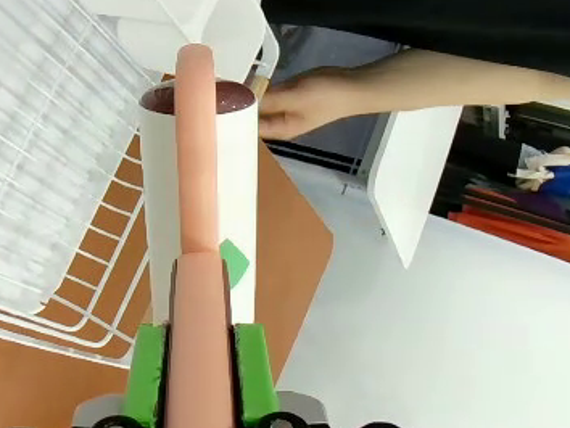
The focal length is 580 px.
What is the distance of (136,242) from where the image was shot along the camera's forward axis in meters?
0.599

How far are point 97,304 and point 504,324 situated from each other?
130.8 centimetres

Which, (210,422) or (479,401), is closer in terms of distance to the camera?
(210,422)

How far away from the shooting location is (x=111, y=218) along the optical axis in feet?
1.827

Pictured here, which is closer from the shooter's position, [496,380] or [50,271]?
[50,271]

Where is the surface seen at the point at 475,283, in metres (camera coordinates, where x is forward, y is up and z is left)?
(1.625, -0.200, -0.555)

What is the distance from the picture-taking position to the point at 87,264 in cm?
54.3

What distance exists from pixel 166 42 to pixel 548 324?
1.465 metres

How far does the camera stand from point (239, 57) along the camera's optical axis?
447 millimetres

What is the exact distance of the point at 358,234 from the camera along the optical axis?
1763 mm

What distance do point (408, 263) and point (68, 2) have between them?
1.242 meters

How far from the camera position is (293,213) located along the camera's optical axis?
36.99 inches

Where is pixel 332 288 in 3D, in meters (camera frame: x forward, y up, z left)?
(1.742, -0.223, -0.145)

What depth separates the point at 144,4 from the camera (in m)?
0.356

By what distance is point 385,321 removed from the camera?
1.670 metres

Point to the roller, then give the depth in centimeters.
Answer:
[198, 179], 16.2 centimeters

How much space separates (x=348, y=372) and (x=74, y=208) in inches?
51.22

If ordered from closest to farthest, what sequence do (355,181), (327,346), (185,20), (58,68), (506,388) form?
(185,20)
(58,68)
(355,181)
(506,388)
(327,346)
